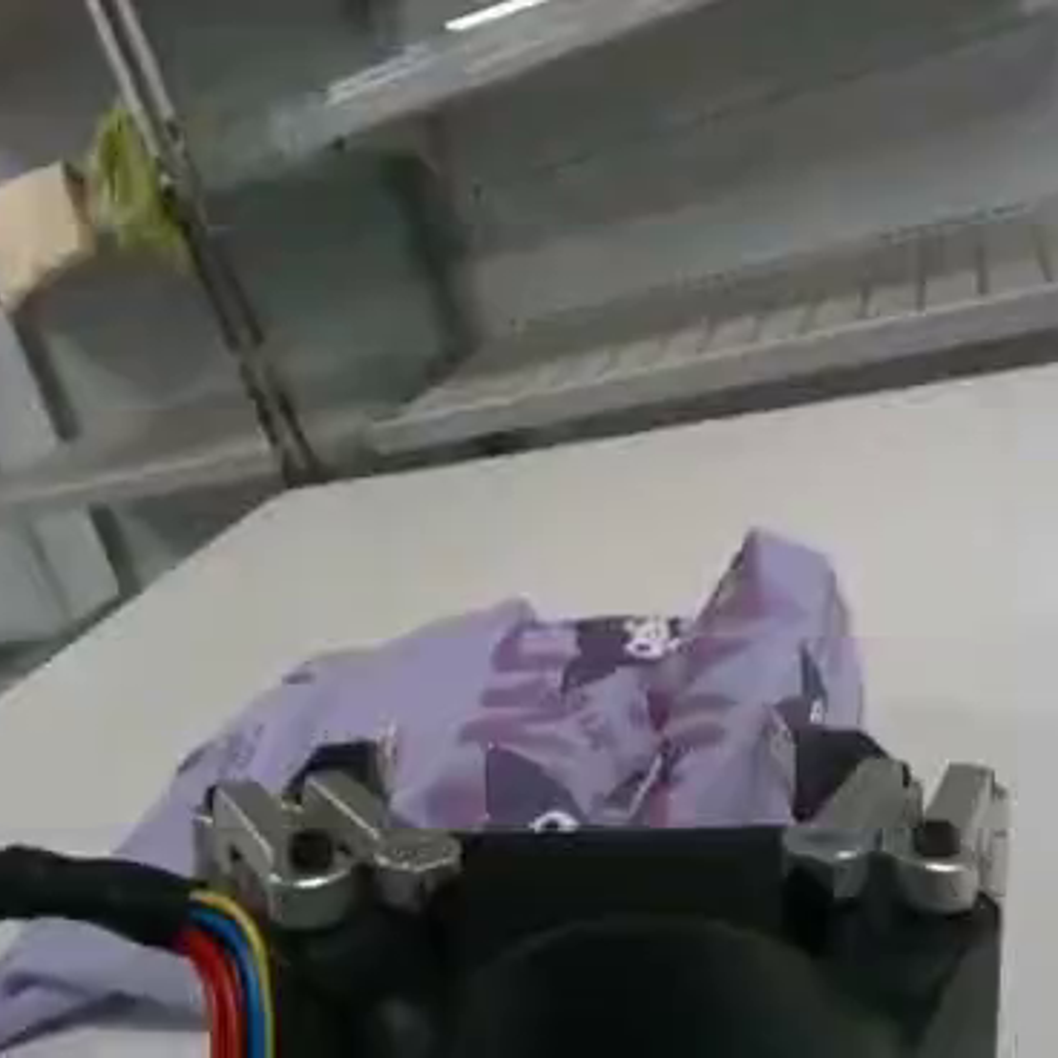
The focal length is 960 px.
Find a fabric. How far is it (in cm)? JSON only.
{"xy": [24, 222], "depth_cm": 125.9}
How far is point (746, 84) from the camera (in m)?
1.207
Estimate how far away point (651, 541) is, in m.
0.488
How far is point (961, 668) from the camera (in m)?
0.320
